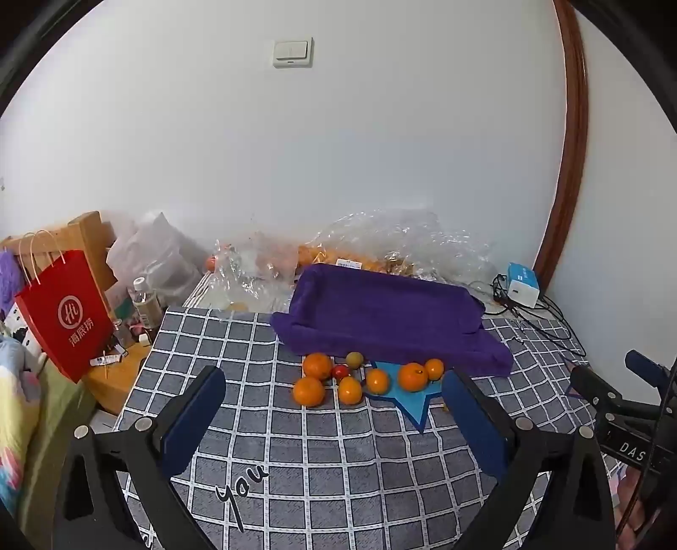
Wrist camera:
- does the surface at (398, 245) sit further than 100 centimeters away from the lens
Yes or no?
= no
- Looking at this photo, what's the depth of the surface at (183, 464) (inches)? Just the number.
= 2.4
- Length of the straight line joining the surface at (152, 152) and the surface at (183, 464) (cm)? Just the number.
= 77.1
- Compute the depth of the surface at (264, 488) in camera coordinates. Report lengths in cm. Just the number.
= 21.0
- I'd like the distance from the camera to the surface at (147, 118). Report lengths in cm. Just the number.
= 44.6
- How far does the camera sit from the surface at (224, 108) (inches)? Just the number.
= 18.3
